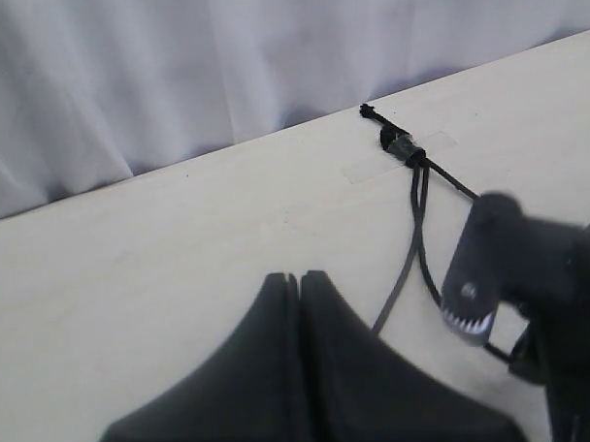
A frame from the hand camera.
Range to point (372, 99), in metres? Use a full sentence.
Seen from the camera, point (372, 99) lies at a depth of 0.660 metres.
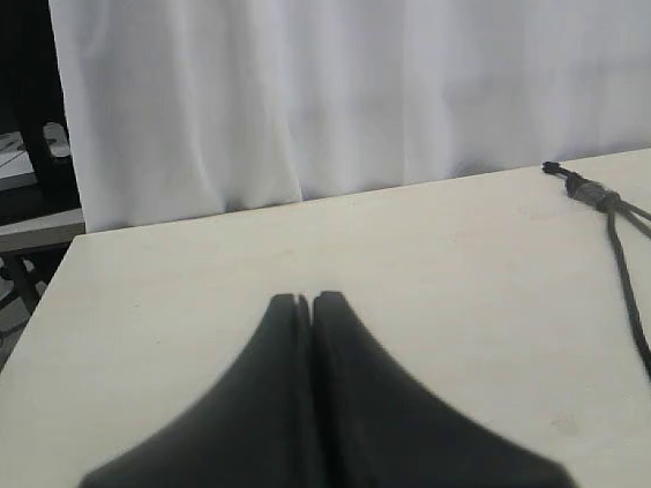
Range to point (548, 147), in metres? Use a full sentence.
Seen from the camera, point (548, 147) lies at a depth of 0.734 metres.
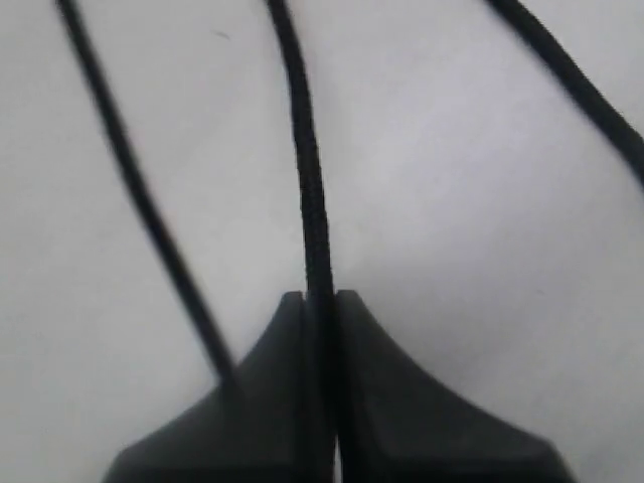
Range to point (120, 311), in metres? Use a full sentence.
Seen from the camera, point (120, 311) lies at a depth of 0.170 metres.
